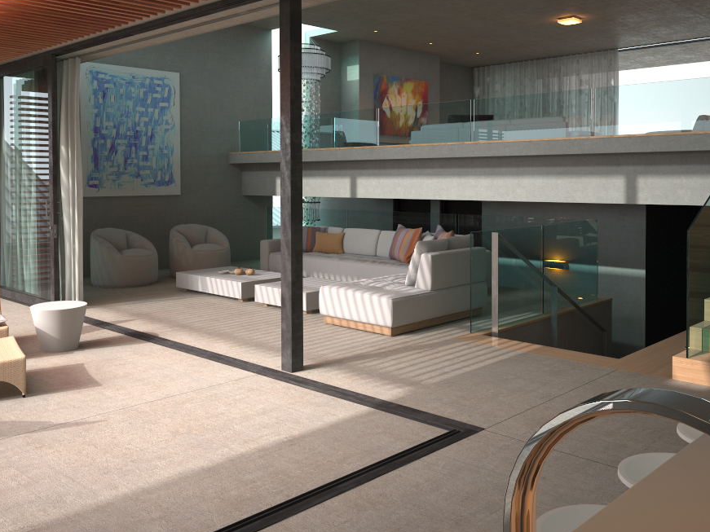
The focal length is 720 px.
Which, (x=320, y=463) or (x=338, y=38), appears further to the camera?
(x=338, y=38)

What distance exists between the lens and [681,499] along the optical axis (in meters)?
1.39

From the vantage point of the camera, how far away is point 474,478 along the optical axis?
3711mm

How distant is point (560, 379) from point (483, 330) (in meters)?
1.75

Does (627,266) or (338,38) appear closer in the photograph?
(627,266)

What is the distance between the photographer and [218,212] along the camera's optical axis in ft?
41.8

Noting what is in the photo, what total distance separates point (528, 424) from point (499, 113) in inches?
216

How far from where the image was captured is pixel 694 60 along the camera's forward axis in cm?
1682

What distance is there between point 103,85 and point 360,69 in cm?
534

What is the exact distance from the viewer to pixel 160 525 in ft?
10.8

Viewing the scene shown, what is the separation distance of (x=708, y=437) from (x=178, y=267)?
9775mm

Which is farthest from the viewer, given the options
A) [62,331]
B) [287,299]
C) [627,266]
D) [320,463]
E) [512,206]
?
[512,206]

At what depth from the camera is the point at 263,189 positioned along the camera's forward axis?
41.4 feet

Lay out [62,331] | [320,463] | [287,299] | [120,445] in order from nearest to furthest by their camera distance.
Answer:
[320,463] → [120,445] → [287,299] → [62,331]

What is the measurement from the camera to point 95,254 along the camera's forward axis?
10.0 metres

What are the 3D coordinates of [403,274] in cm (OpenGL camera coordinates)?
(55, -10, -822)

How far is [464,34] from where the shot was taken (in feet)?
44.8

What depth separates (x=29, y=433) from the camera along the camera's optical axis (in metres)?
4.45

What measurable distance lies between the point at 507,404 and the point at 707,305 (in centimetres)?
197

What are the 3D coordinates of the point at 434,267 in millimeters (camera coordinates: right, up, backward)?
(789, -13, -7219)

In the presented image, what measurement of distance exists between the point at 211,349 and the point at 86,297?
351cm

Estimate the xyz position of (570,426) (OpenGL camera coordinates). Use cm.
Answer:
(17, -13, -58)

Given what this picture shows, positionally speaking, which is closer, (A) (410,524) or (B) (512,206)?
(A) (410,524)
